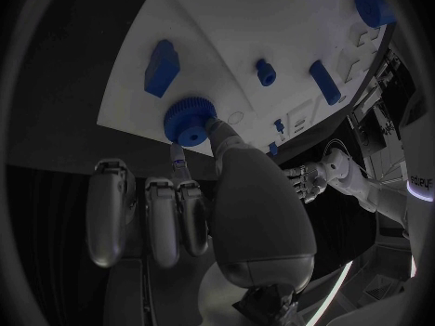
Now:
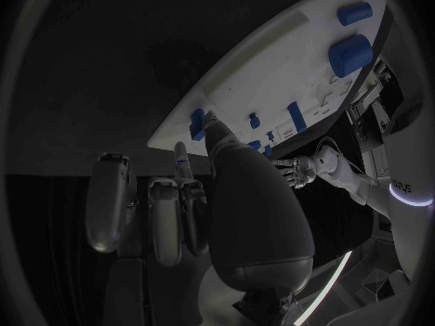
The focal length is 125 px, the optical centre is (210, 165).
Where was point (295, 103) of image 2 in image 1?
[319, 62]
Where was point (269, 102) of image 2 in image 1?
[287, 45]
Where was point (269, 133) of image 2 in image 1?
[277, 122]
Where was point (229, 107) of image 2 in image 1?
[219, 29]
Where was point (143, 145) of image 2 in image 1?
[97, 124]
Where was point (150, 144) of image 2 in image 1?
[102, 120]
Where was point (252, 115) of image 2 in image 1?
[261, 64]
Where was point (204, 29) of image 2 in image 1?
out of view
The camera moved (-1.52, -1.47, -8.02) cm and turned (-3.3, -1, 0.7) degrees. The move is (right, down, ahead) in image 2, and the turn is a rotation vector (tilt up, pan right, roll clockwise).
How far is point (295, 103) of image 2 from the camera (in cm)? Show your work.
Same point in image 1: (319, 62)
Lens distortion: too large to triangulate
Depth ≈ 15.6 cm
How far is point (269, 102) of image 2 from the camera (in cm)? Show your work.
Same point in image 1: (287, 45)
Lens distortion: too large to triangulate
Depth ≈ 14.4 cm
